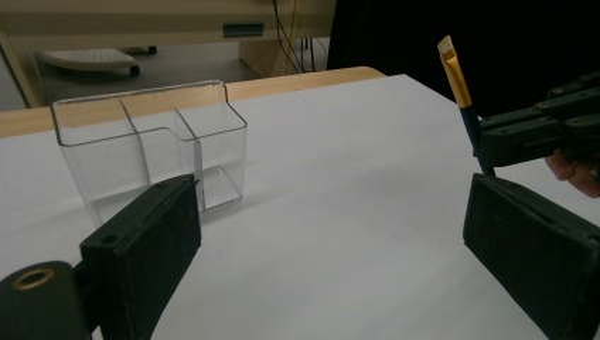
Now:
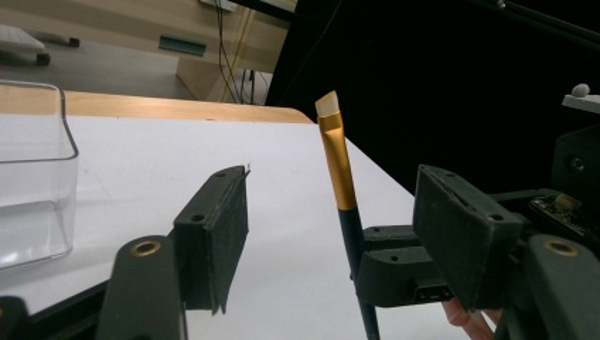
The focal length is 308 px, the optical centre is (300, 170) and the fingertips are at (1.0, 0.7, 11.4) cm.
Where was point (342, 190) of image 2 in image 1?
[460, 93]
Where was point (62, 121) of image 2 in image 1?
[226, 104]
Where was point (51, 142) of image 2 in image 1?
[214, 123]
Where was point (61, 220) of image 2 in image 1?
[229, 177]
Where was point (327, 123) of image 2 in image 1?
[447, 55]
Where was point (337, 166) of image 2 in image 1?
[456, 80]
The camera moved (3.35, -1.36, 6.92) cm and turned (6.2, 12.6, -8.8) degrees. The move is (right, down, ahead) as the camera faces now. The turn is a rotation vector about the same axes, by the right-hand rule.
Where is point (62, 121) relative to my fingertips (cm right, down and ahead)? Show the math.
Match in image 1: (226, 104)
Lens distortion: small
Corrected for the turn = (226, 104) rotated by (-6.2, -12.6, 8.8) degrees = (161, 118)
Parallax in x = 161 - 62 = 99 px
Pixels from centre = 161 - 300 = -139 px
Depth = (focal length * move right - pixels from centre * move ahead) / parallax = (308 * 3.35 - (-139) * 6.92) / 99 = (1031.8 - (-961.88)) / 99 = 1993.68 / 99 = 20.1 cm
Right of the camera ≈ -15.7 cm
Down from the camera ≈ -3.2 cm
Offset = (right, down, depth) - fingertips = (-15.7, -3.2, 20.1) - (1.0, 0.7, 11.4) = (-16.7, -3.9, 8.7) cm
Would closing now pinch that exact spot? no
